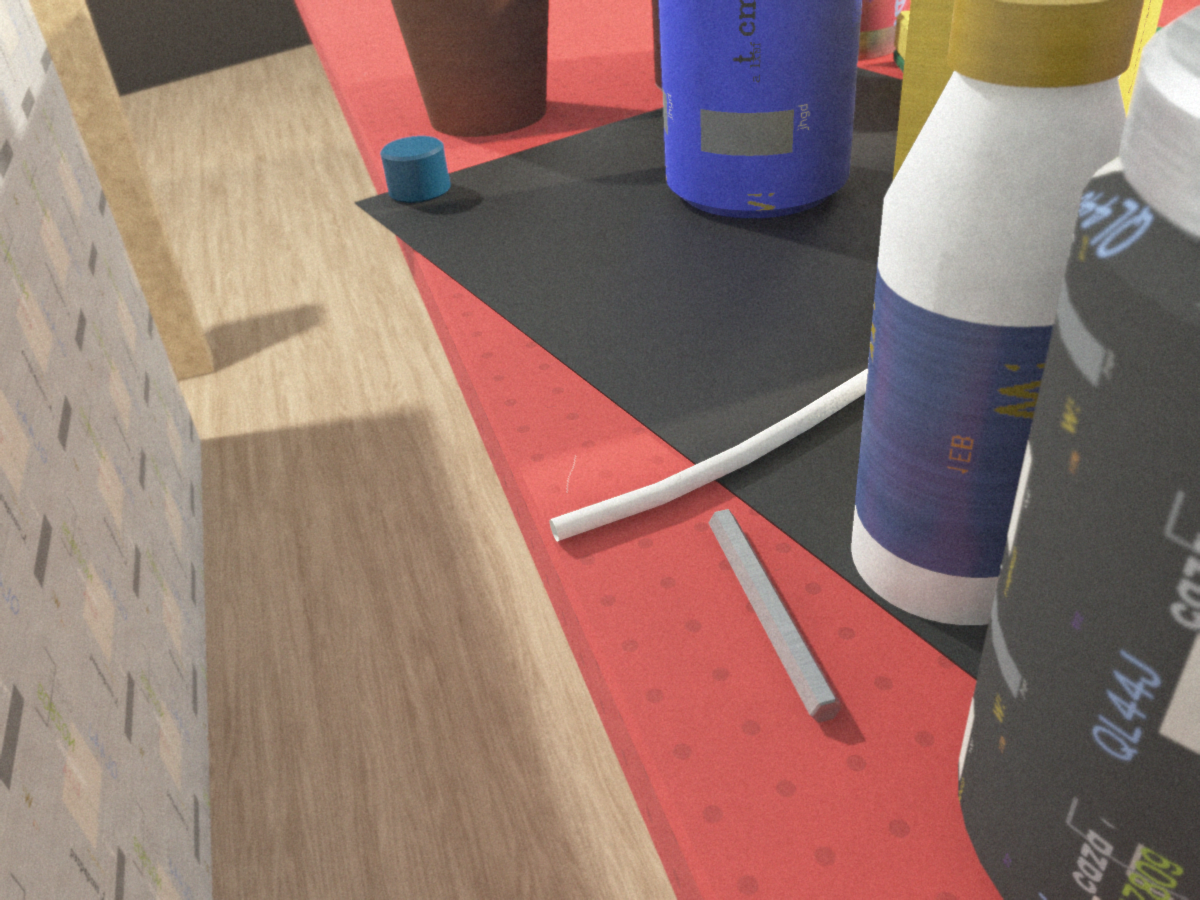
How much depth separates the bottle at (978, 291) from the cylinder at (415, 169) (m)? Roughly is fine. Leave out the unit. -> 0.26
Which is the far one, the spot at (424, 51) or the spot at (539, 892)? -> spot at (539, 892)
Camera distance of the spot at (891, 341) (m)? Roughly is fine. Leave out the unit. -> 0.20
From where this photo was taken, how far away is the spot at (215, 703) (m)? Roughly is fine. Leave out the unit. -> 1.20
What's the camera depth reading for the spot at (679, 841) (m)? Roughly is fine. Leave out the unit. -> 0.20
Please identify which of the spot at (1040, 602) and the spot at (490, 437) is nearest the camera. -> spot at (1040, 602)
